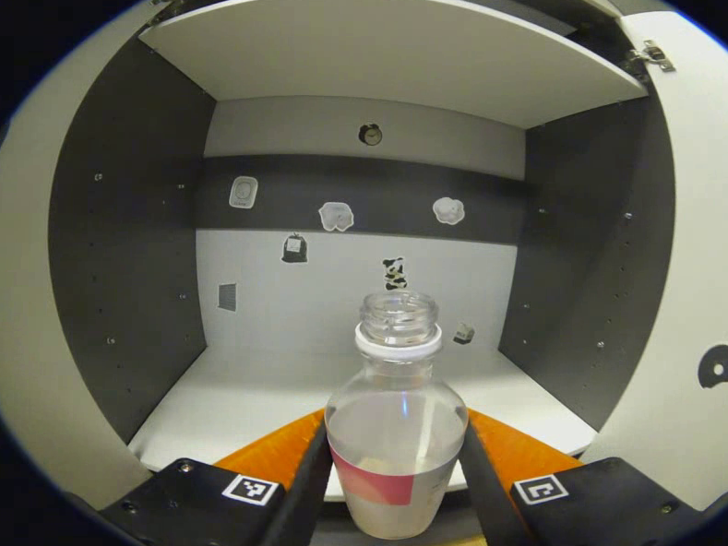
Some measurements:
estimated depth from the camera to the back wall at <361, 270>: 42.0 cm
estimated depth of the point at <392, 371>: 9.8 cm
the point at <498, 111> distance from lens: 33.7 cm
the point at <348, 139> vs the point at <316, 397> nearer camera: the point at <316, 397>
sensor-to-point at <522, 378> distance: 35.1 cm
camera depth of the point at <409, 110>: 36.7 cm
